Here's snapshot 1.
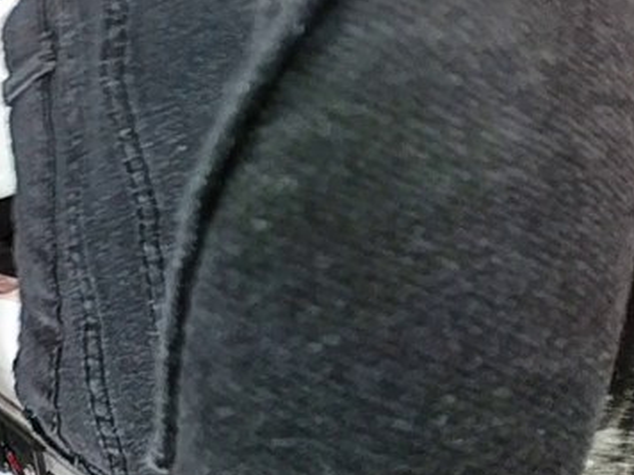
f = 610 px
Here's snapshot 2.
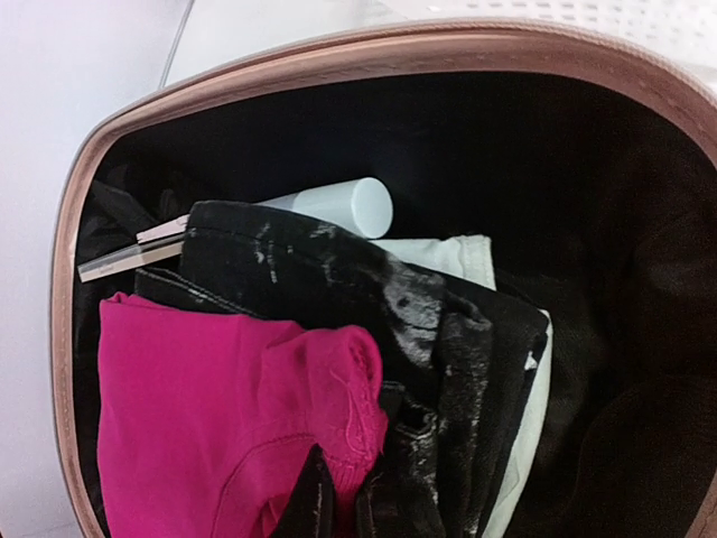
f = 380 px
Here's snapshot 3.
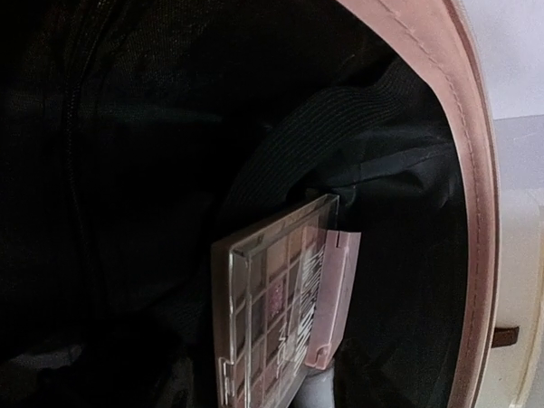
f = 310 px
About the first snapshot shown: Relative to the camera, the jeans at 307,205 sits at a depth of 0.087 m.
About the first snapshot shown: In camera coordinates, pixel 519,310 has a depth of 0.084 m.
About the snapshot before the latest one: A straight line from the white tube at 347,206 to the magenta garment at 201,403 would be 0.109 m long.
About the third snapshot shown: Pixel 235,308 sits 0.082 m from the camera.
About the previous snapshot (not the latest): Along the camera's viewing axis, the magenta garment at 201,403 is 0.135 m out.
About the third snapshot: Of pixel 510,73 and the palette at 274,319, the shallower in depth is the palette at 274,319.
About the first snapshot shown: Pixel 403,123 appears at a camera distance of 0.086 m.
